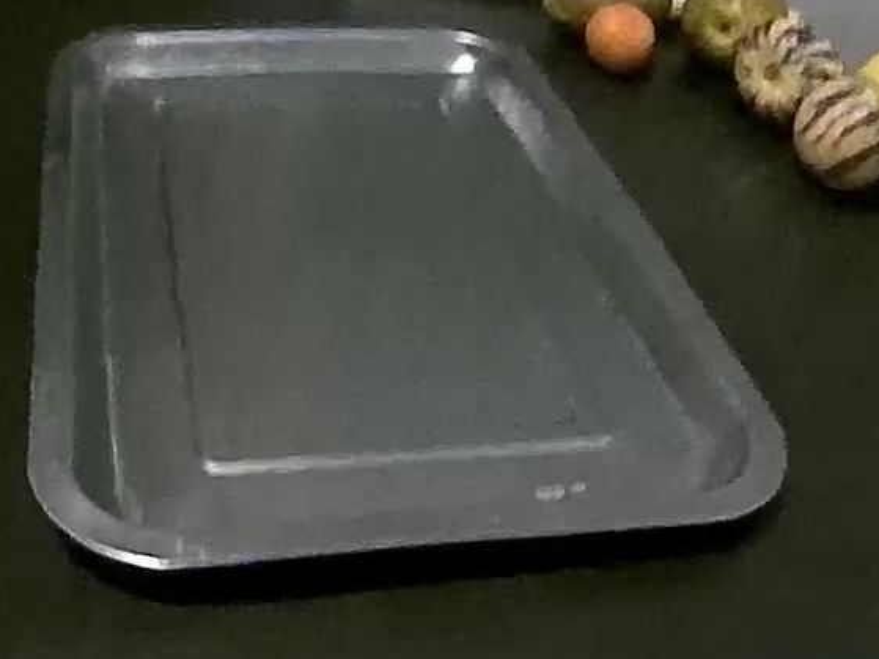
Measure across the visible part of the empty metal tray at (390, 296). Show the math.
Actual size: about 20.5 cm
Edges: (35, 305), (689, 287)
Apparent size = sqrt((689 - 35)^2 + (305 - 287)^2) = 654 px
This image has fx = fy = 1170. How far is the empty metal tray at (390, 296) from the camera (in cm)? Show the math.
Distance from the camera = focal length * actual size / apparent size = 1170 * 20.5 / 654 = 36.7 cm
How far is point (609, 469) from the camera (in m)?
0.323
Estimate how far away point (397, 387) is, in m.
0.339
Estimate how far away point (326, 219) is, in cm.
40.3
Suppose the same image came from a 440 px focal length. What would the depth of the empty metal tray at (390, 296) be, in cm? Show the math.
Distance from the camera = focal length * actual size / apparent size = 440 * 20.5 / 654 = 13.8 cm
